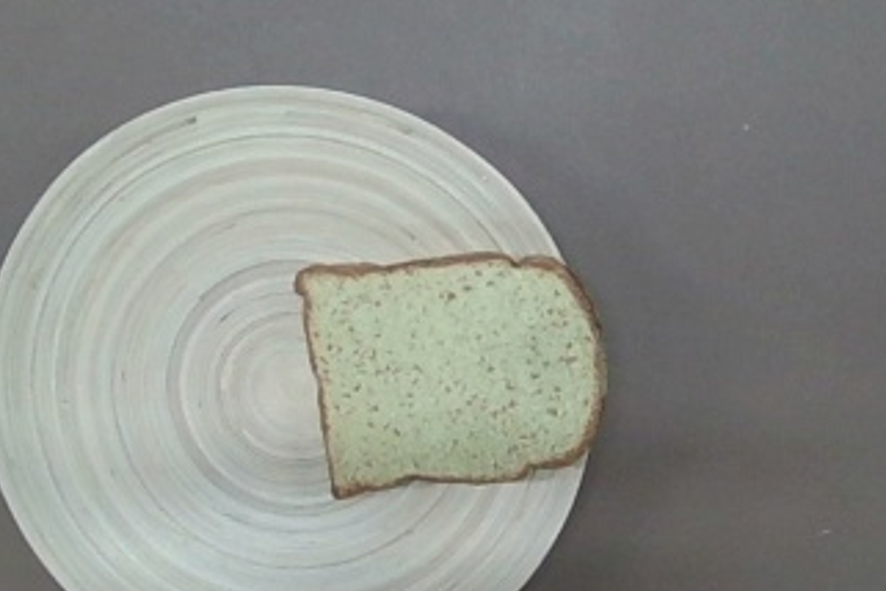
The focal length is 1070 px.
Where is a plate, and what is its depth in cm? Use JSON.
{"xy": [150, 415], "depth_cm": 55.0}
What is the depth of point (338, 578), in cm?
54.9
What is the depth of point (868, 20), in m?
0.52
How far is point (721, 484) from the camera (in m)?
0.56
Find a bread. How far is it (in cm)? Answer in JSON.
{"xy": [459, 363], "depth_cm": 50.8}
